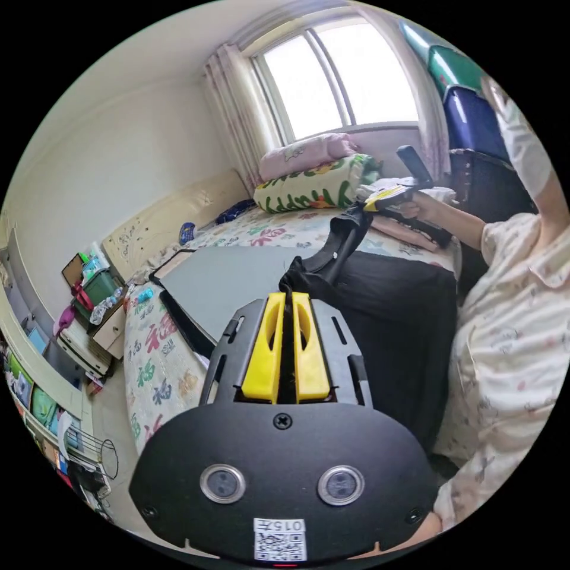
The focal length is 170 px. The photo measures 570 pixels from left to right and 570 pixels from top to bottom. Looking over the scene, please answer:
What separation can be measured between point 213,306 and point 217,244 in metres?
0.965

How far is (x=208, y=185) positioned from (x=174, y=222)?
34.82 inches

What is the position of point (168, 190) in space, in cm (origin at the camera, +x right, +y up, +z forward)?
(-179.3, 150.6, 186.6)

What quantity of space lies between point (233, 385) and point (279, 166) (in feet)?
6.125

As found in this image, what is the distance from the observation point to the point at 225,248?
3.969 ft

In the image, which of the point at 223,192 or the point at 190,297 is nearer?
the point at 190,297

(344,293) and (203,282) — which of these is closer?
(344,293)

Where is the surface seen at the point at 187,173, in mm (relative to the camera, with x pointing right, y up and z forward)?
(-1603, 1880, 2000)

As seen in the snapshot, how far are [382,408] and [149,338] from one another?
101.3 centimetres

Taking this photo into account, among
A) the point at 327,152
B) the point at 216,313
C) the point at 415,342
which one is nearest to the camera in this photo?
the point at 415,342

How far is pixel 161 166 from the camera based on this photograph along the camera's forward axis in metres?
1.665

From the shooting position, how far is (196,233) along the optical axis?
2144mm

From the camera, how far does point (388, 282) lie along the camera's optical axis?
0.461 m

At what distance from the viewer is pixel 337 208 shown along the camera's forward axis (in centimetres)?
123.5

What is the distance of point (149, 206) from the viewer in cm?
171.4

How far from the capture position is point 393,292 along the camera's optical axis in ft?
1.395

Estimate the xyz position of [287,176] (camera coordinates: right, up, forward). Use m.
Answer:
(0.008, 1.106, 1.391)

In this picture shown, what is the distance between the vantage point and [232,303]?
0.642 m

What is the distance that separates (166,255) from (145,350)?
153.0cm

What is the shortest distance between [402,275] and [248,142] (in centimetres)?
265.4

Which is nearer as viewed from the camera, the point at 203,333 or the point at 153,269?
the point at 203,333

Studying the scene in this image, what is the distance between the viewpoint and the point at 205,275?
94.9 centimetres

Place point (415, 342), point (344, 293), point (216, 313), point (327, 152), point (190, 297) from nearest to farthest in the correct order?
point (415, 342), point (344, 293), point (216, 313), point (190, 297), point (327, 152)
